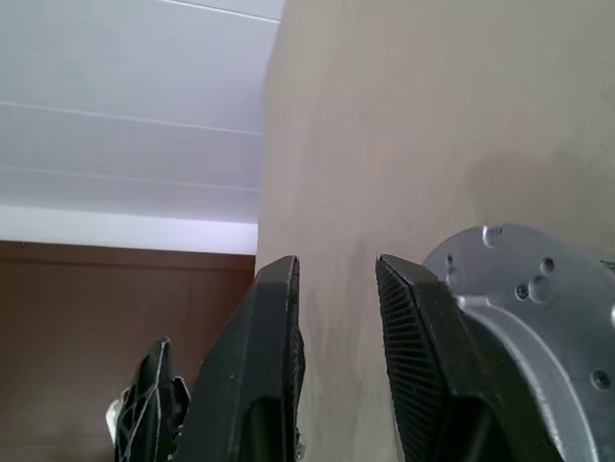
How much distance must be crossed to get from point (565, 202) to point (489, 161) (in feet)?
0.125

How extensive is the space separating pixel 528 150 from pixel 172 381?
0.168 meters

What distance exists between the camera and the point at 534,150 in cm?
13.2

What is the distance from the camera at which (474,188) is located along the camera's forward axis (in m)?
0.162

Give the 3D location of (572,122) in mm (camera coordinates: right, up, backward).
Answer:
(77, 31, -120)

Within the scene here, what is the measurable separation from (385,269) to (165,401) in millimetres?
124

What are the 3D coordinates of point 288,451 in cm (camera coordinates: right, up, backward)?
(-0.3, -3.3, -6.2)

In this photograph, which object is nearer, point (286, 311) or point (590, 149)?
point (286, 311)

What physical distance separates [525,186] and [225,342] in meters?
0.114

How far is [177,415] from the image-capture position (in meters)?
0.178

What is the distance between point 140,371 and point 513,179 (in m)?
0.169

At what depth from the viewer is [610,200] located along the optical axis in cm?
10.8

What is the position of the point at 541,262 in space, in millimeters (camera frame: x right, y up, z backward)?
(47, -6, -83)

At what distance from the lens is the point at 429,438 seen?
6.5 centimetres

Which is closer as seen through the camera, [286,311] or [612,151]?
[286,311]

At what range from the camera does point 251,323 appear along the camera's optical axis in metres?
0.068

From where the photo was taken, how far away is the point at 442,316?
71 mm

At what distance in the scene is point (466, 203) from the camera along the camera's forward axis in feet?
0.543

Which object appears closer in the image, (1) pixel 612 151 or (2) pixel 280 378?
(2) pixel 280 378

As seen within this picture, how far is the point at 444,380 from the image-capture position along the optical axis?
6.1cm
